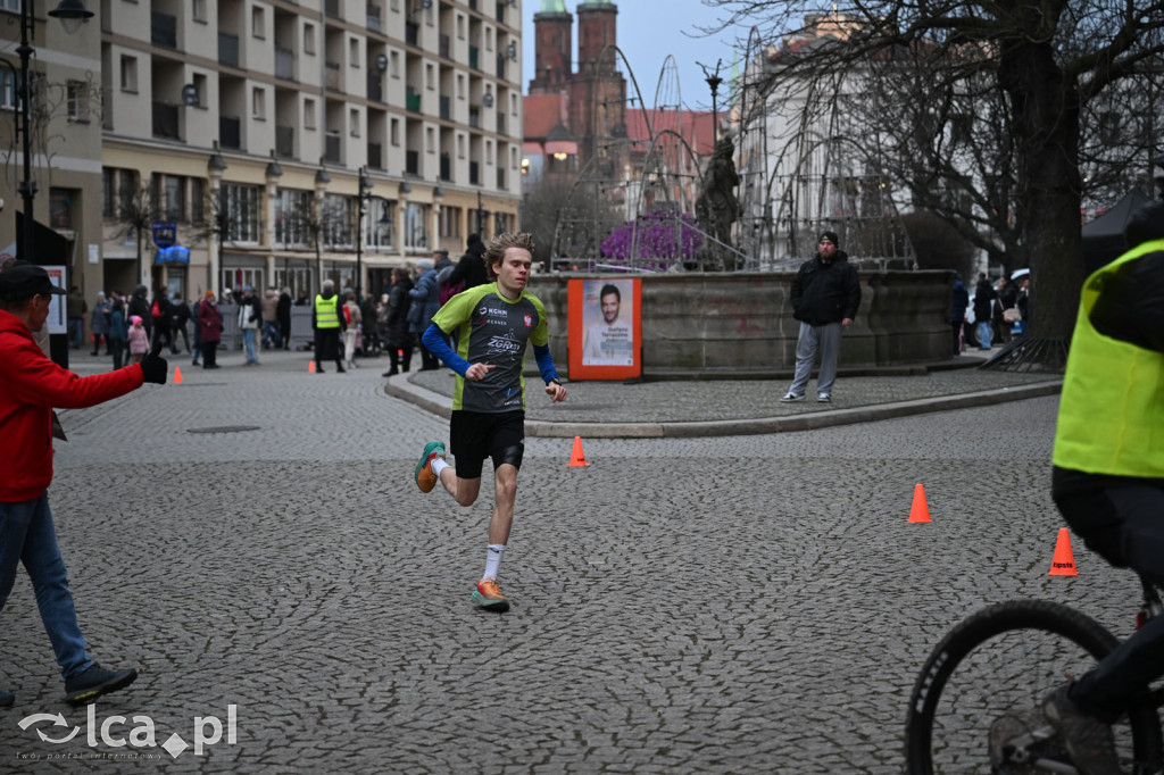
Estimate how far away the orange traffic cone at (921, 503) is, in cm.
968.0
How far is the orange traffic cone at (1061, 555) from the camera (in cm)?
781.6
